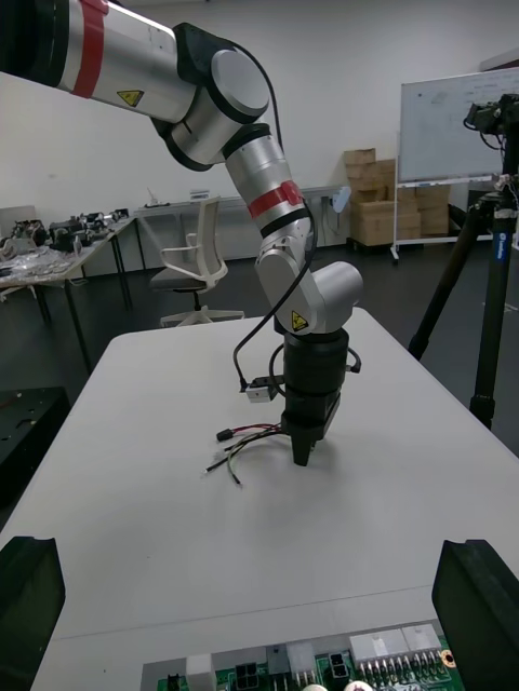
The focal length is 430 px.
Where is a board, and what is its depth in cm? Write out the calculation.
Pixel: (433, 135)
Edge pixels: (455, 77), (462, 177)
Size in pixels = sqrt((462 - 455)^2 + (177 - 77)^2) = 100 px
True size ≈ 86.6 cm
Distance = focal length * true size / size in pixels = 430 * 86.6 / 100 = 372.4 cm
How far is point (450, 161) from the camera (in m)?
4.034
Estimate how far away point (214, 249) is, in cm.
285.6
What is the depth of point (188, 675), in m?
0.222
